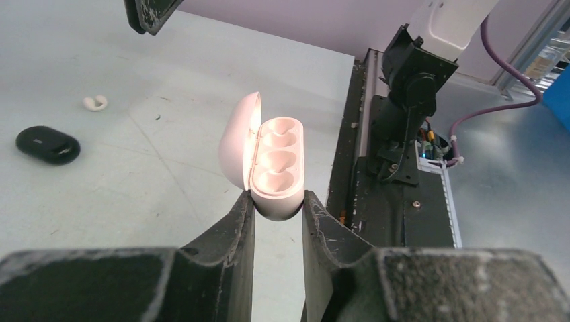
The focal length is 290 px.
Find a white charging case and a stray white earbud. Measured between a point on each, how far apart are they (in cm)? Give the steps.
White charging case: at (260, 151), depth: about 13.6 cm
Stray white earbud: at (95, 105), depth: about 39.7 cm
Difference in the image plane: about 26.3 cm
Depth difference = 39.7 - 13.6 = 26.1 cm
Distance = sqrt(difference in the image plane^2 + depth difference^2) = sqrt(26.3^2 + 26.1^2) = 37.1 cm
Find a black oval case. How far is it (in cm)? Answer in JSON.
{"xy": [42, 142], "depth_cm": 31.2}
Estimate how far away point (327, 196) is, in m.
0.358
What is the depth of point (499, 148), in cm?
47.3
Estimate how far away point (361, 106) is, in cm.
51.3
